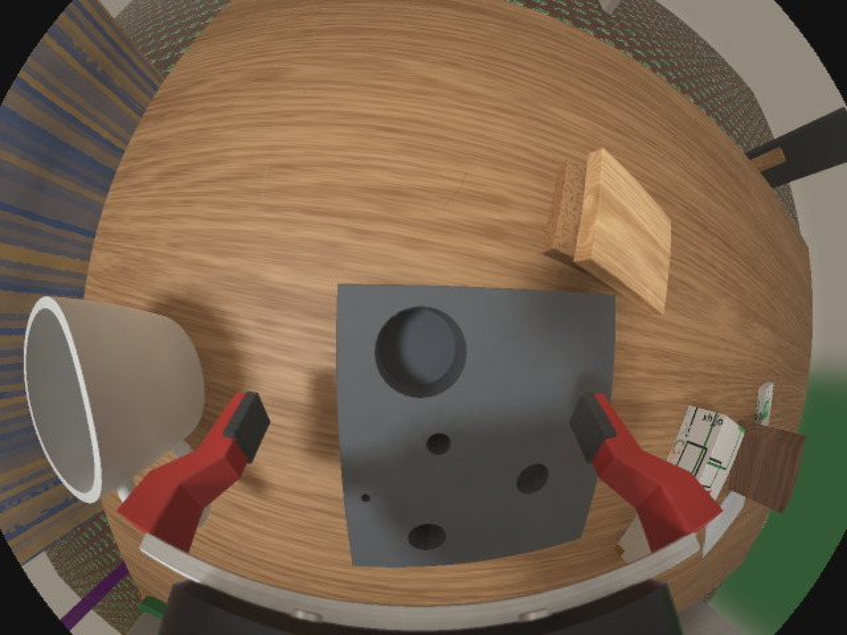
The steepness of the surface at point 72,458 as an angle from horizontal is 89°.
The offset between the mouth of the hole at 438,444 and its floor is 18 millimetres.
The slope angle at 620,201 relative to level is 14°.
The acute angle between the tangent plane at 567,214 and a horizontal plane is 1°.
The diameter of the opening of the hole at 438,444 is 10 millimetres.
